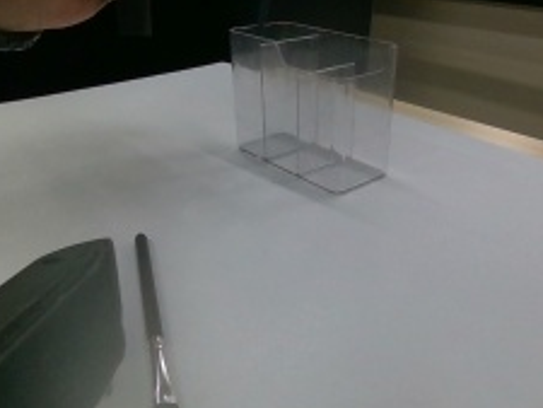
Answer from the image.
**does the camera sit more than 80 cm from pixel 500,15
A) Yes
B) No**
A

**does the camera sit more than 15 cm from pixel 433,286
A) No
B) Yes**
B

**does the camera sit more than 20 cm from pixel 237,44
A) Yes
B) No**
A

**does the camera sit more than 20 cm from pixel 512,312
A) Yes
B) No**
A

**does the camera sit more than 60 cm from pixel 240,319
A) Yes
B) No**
B

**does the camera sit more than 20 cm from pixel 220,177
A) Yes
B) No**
A

